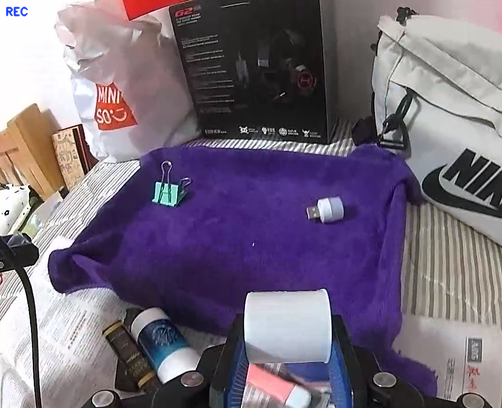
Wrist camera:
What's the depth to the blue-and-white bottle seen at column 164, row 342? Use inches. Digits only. 7.7
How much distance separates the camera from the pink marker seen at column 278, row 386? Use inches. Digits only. 6.9
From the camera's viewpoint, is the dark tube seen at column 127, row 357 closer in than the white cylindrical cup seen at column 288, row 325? no
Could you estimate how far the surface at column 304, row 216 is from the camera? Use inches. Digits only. 12.0
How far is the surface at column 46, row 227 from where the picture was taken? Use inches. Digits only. 16.7
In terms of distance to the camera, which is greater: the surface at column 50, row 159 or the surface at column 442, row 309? surface at column 50, row 159
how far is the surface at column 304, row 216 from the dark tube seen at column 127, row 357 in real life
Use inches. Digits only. 8.5
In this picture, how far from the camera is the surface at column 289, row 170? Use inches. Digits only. 13.6
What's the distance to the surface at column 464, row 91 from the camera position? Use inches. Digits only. 8.5
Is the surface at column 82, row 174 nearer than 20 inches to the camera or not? no
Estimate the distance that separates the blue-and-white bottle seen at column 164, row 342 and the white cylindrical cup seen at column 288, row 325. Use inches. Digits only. 5.4
